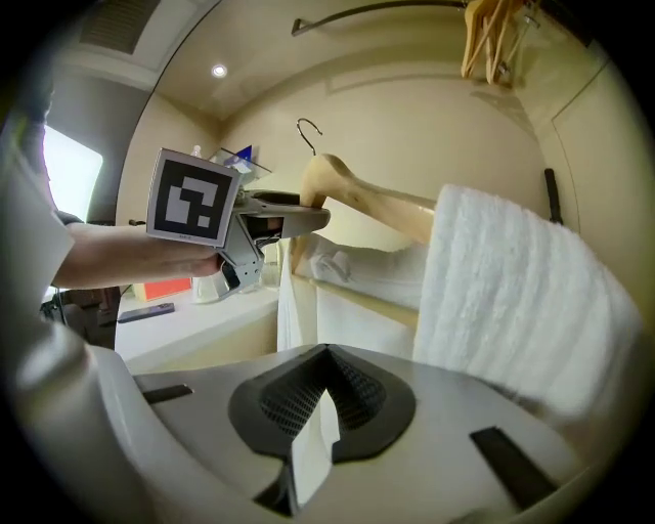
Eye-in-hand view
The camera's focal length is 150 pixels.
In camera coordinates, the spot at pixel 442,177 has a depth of 37 cm.
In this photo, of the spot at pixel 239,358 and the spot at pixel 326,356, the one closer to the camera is the spot at pixel 326,356.
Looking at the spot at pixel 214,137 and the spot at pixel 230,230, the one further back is the spot at pixel 214,137.
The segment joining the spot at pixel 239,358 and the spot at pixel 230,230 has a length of 34 cm.
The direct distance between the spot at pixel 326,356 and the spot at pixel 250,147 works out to 88 cm.
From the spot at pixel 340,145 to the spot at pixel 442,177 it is 36 cm.
